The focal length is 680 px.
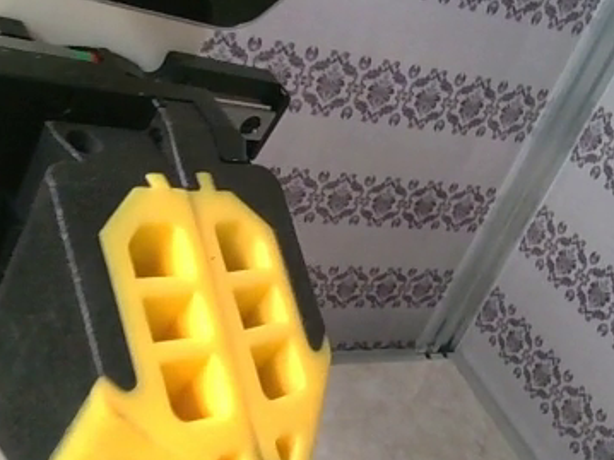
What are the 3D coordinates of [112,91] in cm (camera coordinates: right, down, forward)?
(-3.6, -2.5, 12.3)

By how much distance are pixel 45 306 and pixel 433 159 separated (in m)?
0.72

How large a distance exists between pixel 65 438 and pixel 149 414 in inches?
0.60

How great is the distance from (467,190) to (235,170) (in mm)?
744

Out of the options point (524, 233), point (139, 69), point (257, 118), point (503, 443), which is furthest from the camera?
point (524, 233)

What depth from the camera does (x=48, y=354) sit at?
10.5 cm

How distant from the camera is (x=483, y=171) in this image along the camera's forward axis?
0.84m

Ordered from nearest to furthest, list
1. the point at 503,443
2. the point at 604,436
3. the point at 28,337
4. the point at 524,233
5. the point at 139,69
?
the point at 28,337 → the point at 139,69 → the point at 604,436 → the point at 503,443 → the point at 524,233

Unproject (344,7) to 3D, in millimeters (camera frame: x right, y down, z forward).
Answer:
(35, -208, 644)

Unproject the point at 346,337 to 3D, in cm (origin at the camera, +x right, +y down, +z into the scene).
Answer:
(5.5, 15.1, 94.1)

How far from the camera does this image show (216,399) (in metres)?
0.11

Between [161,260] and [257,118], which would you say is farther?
[257,118]

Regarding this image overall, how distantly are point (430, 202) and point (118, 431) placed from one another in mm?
765

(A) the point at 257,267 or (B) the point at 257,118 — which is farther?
(B) the point at 257,118

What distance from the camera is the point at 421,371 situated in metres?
0.89

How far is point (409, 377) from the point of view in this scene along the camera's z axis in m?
0.87

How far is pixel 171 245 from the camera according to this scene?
0.12 metres

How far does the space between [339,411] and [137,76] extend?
689 millimetres

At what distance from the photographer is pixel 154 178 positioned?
0.390 feet

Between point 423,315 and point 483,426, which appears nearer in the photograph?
point 483,426

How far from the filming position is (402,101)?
0.73m

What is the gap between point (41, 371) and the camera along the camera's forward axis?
0.11 meters
